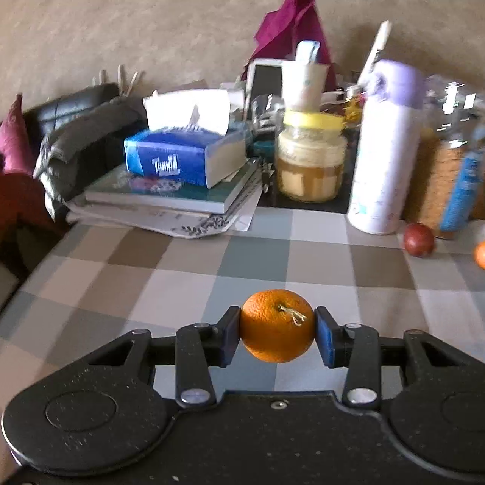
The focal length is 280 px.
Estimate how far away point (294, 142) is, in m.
0.328
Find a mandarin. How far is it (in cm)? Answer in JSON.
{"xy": [276, 318], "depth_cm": 13.0}
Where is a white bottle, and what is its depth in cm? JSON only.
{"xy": [392, 120], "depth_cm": 24.2}
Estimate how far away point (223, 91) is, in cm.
32.5
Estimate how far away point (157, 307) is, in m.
0.223
